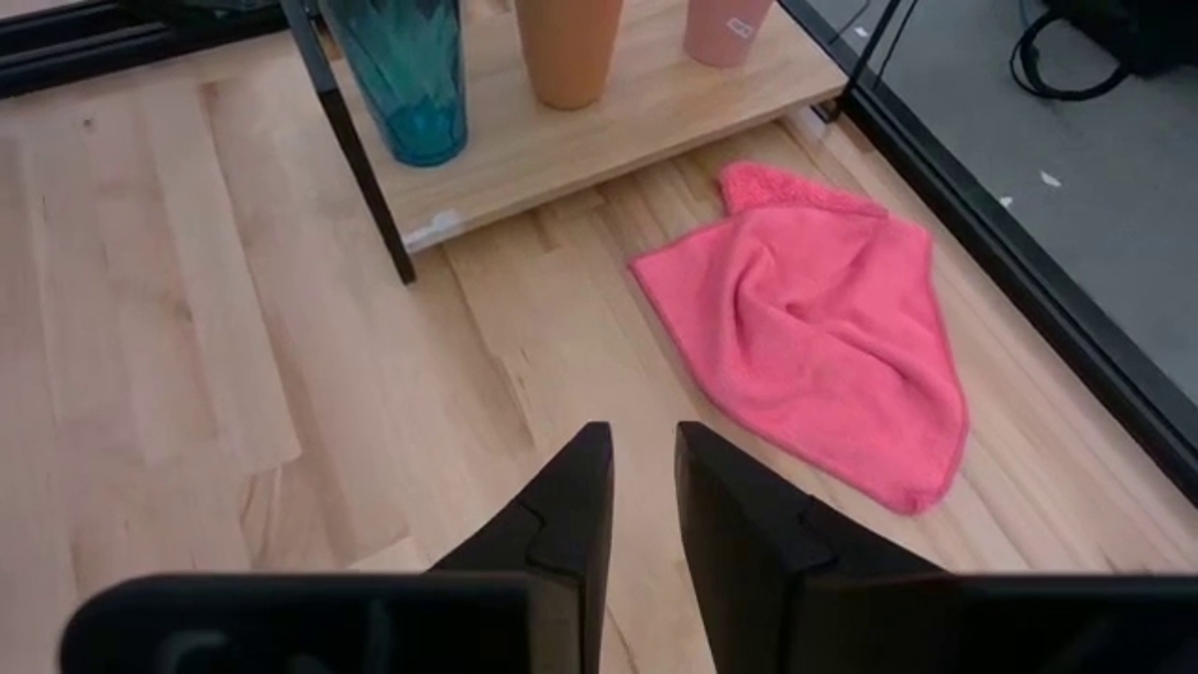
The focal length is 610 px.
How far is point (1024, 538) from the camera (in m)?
0.40
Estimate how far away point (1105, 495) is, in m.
0.41
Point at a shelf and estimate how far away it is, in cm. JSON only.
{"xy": [618, 130], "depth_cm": 47.8}
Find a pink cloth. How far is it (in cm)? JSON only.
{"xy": [822, 337], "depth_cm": 43.0}
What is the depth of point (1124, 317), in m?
1.52
